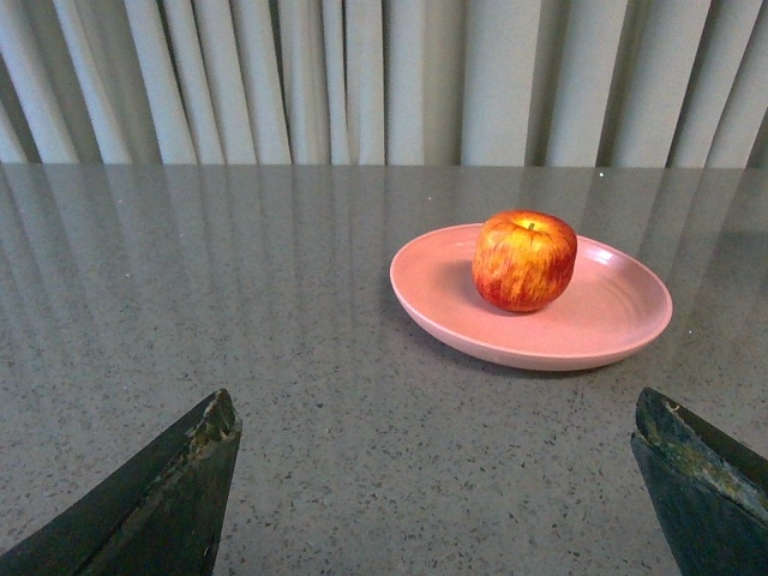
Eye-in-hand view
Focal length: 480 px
<question>If we cropped this photo down to only its left half, would the apple still be in it?
[A] no [B] yes</question>
<answer>A</answer>
<question>Would turning the camera to the right make the apple drift toward the edge of the frame?
[A] yes [B] no</question>
<answer>B</answer>
